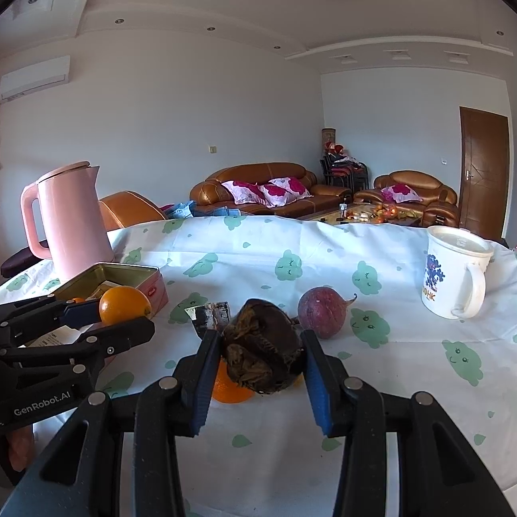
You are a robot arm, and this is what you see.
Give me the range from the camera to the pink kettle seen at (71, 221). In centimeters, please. 34.7 cm
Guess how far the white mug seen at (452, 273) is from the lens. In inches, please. 8.4 in
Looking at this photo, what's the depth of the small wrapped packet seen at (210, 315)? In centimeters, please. 23.4 cm
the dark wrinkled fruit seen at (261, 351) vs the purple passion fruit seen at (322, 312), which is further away the purple passion fruit
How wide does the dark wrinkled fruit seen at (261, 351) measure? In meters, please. 0.040 m
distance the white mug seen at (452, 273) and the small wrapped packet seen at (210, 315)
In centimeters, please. 27.1 cm
